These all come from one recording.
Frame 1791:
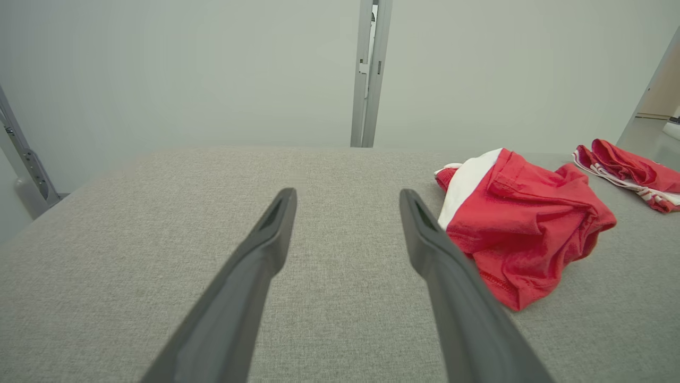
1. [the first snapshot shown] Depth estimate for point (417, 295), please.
~228 mm
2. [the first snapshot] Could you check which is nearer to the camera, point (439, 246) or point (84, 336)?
point (439, 246)
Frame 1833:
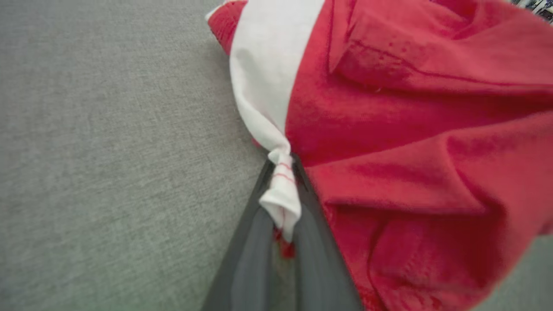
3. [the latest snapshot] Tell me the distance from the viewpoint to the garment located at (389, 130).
~76 mm
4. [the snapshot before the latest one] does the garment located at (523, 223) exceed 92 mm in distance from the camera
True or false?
true
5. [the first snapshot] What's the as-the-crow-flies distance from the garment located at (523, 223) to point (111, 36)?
~954 mm
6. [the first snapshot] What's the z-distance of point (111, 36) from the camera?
~638 mm
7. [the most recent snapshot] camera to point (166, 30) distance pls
~149 mm
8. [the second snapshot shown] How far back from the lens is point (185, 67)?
~128 mm
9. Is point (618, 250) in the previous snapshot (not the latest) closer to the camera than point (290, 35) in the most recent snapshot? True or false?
false
